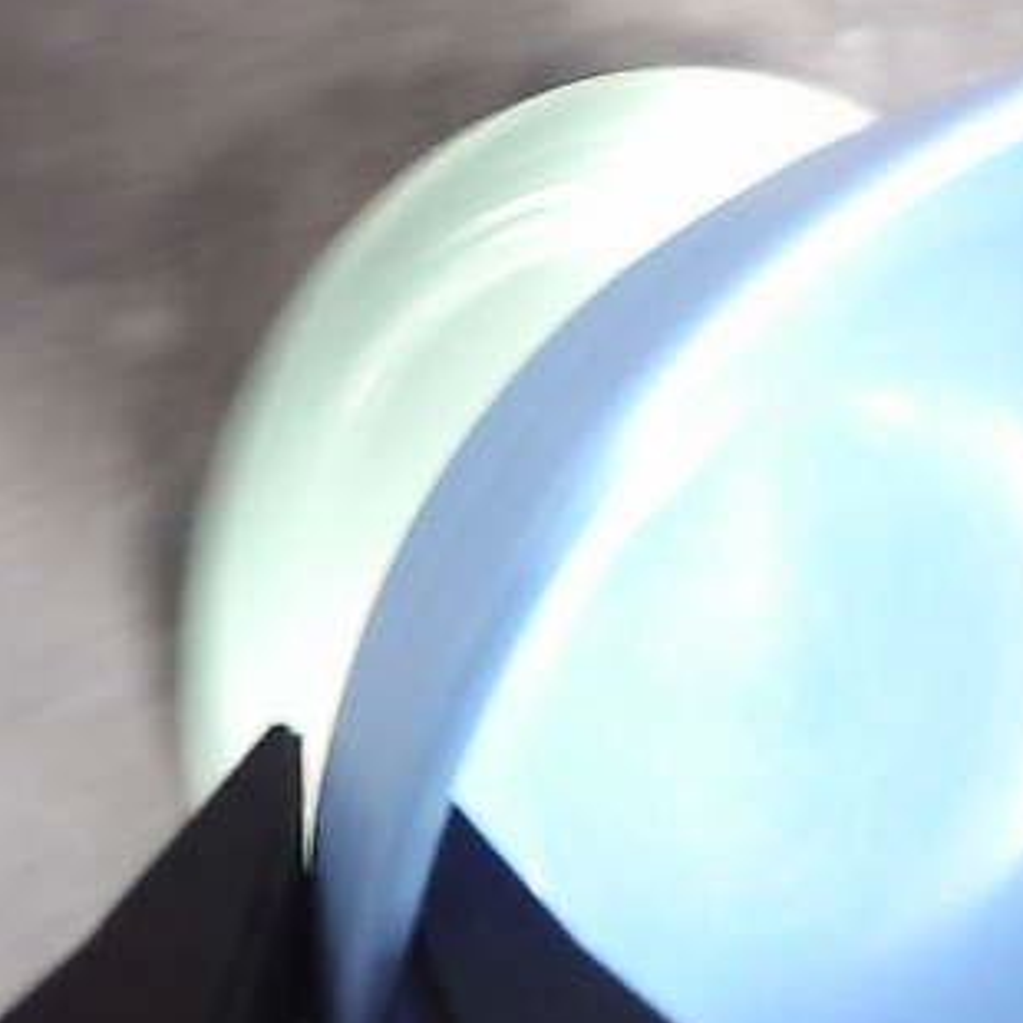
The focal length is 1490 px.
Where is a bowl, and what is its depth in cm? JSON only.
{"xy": [902, 671], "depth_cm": 16.6}
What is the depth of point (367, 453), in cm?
26.7
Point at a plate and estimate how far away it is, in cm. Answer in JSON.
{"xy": [407, 374], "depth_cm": 27.0}
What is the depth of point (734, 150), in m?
0.292
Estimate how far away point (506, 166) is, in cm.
26.8
